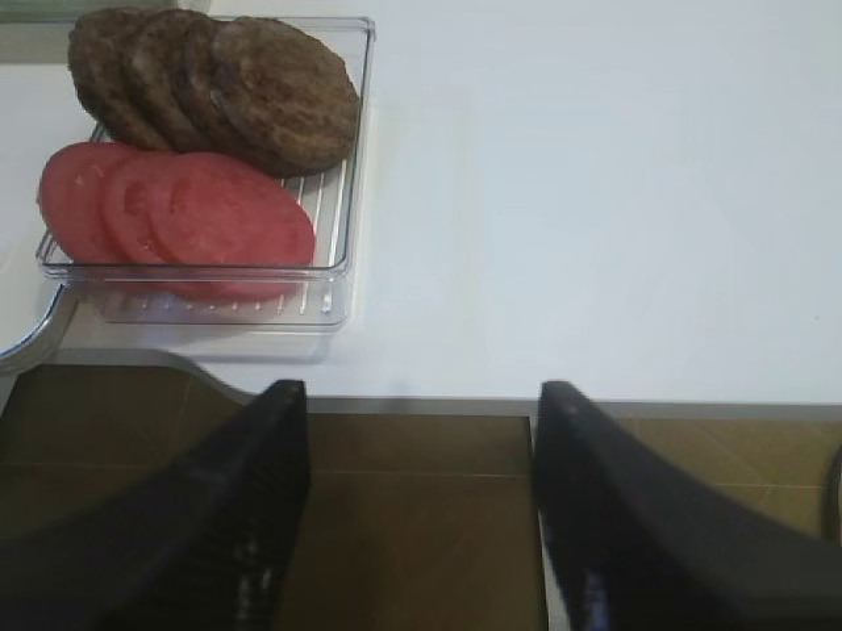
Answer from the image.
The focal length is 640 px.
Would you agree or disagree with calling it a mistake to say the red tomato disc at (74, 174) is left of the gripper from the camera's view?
Disagree
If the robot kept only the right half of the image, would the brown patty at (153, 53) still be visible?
No
